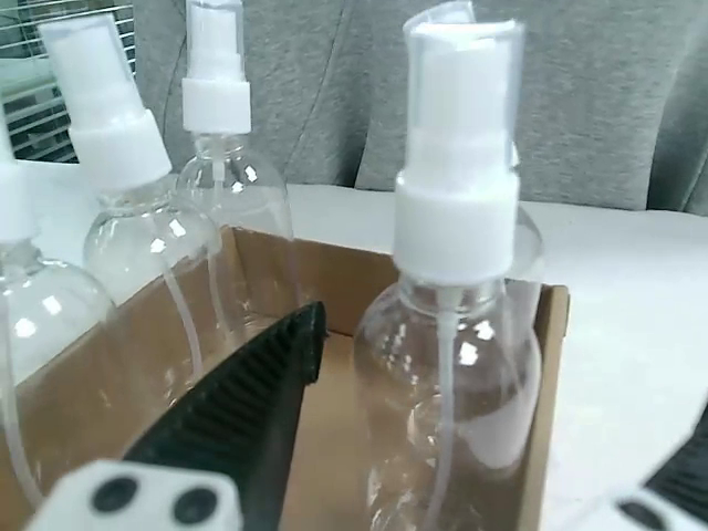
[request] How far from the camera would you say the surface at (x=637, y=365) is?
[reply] Roughly 0.263 m.
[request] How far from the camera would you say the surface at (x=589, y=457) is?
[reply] Roughly 0.214 m.
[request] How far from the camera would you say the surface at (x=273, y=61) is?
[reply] Roughly 0.391 m.
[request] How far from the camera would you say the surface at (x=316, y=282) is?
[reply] Roughly 0.267 m.
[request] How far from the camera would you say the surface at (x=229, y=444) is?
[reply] Roughly 0.089 m.
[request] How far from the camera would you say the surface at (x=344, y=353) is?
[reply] Roughly 0.278 m.
